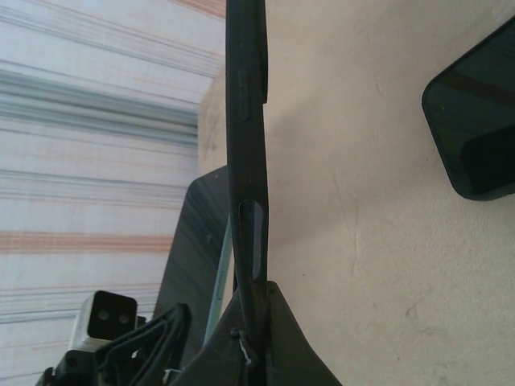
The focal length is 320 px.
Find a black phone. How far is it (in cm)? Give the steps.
Location: (469, 100)
Edges: (468, 51), (468, 198)
Span in the image = 198 - 51 = 147 px
Physical span ≈ 7.5 cm
Depth = focal length × physical span / span in the image = 320 × 7.5 / 147 = 16.3 cm
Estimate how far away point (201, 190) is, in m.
0.26
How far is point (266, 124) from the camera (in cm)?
37.5
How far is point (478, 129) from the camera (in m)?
0.15
